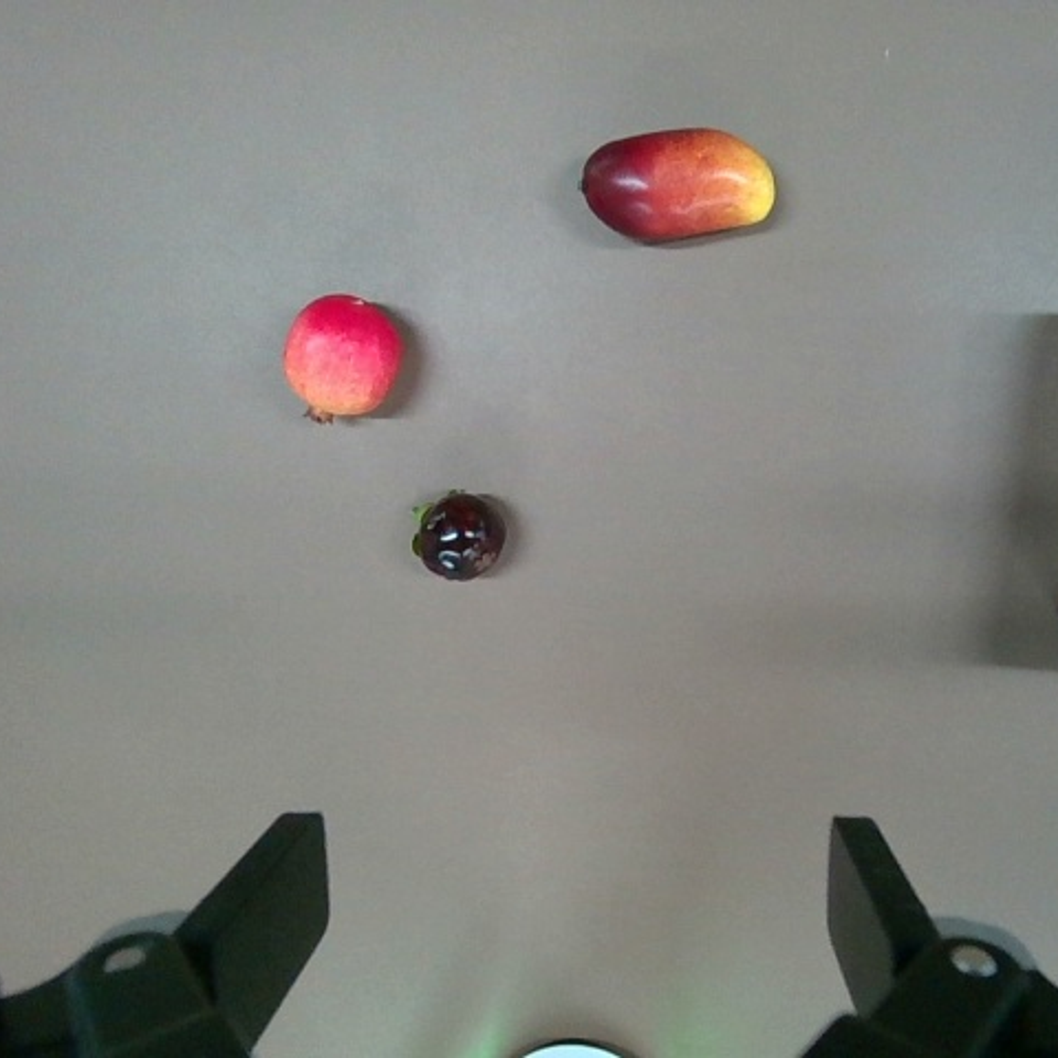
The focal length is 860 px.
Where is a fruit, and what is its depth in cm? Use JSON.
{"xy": [664, 186], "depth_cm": 52.4}
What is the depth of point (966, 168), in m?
0.56
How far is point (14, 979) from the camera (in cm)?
72.7
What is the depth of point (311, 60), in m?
0.57
